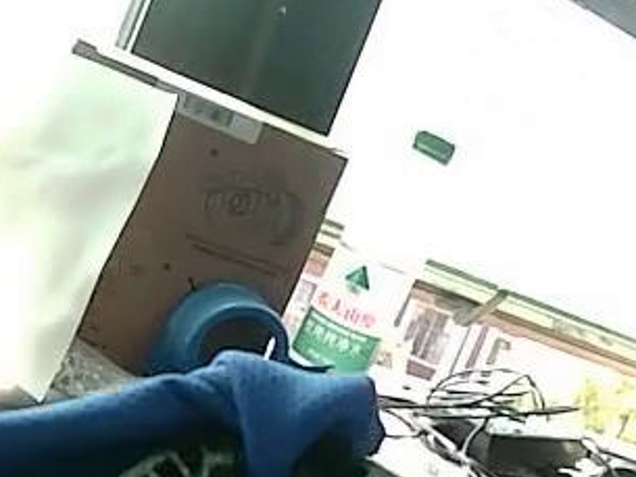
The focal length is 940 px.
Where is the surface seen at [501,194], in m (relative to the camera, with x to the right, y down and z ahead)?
(0.196, -0.046, 1.015)

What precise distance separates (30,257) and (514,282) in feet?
2.169

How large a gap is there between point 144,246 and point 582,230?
0.618 metres

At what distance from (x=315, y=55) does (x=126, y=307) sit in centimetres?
24.5

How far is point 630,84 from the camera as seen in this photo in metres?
1.010

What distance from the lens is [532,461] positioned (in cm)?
86.2

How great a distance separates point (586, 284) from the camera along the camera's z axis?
3.729 feet

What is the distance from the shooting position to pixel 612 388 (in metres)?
1.181

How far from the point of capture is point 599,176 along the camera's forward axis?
1.056 metres

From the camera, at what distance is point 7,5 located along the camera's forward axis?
27.03 inches

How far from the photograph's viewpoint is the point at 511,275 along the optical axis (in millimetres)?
1081

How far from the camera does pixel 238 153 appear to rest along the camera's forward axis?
0.638m

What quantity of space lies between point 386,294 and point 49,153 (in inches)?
11.97

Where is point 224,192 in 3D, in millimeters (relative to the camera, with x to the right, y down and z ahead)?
(-64, -31, 644)

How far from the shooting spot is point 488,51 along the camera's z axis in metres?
0.931

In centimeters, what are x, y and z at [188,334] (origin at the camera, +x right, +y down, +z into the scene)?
(-8.6, 6.4, 62.9)
